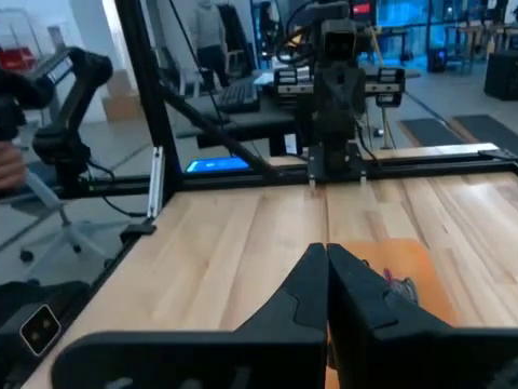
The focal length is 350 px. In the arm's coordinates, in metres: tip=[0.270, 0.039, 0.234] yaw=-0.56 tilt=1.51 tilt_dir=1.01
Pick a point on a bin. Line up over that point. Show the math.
Bin: pixel (417, 265)
Going straight down, the gripper lands: below the image
Offset right in the image ≈ 0.140 m
Offset up in the image ≈ 0.309 m
Image right, in the arm's axes = (cos(yaw), sin(yaw)) = (cos(-0.56), sin(-0.56)) = (0.847, -0.531)
Image up, in the arm's axes = (-sin(yaw), cos(yaw)) = (0.531, 0.847)
Move = offset right · image right + offset up · image up = 0.140 · (0.847, -0.531) + 0.309 · (0.531, 0.847) = (0.283, 0.187) m
Target = tip + move = (0.270, 0.039) + (0.283, 0.187) = (0.553, 0.226) m
Length of the move = √(0.283² + 0.187²) = 0.339 m
Lined up before moving (within 0.02 m)? 0.339 ≥ 0.02, so no
